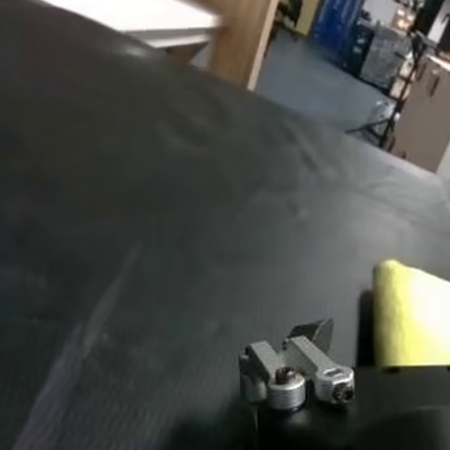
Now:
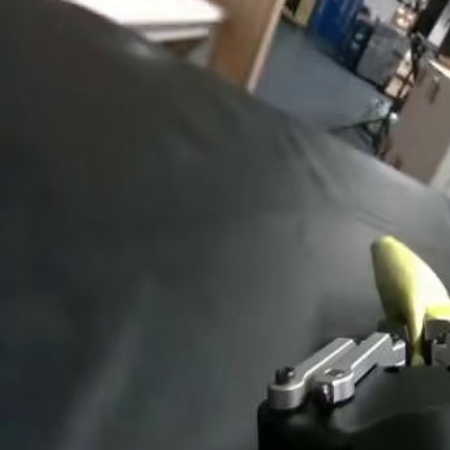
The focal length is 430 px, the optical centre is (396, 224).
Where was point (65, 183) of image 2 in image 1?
[55, 167]
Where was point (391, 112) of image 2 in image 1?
[396, 113]
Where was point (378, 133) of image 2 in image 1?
[384, 134]
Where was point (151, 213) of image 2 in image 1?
[141, 193]
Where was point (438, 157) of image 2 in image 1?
[442, 148]
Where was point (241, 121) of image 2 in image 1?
[235, 113]
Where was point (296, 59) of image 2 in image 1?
[300, 67]
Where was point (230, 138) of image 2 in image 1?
[222, 128]
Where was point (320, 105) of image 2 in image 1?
[325, 110]
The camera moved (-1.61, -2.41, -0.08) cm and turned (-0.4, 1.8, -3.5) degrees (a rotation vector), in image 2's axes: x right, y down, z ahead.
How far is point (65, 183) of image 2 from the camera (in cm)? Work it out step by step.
Match in image 1: (55, 167)
Lens distortion: small
Without the rotation = (55, 167) rotated by (0.4, -1.8, 3.5) degrees = (36, 141)
Disparity in y = 141 - 183 = -42 px
Pixels from centre = 141 - 224 = -83 px
Depth = (focal length · move down - pixels from centre · move ahead) / disparity = (430 · (-2.41) - (-83) · (-0.08)) / (-42) = (-1036.3 - 6.64) / (-42) = -1042.94 / (-42) = 24.8 cm
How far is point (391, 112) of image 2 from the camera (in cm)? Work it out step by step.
Match in image 1: (396, 113)
Lens distortion: small
Without the rotation = (396, 113) rotated by (0.4, -1.8, 3.5) degrees = (389, 110)
Disparity in x = 389 - 391 = -2 px, too small to triangulate
Estimated depth ≈ 365.7 cm
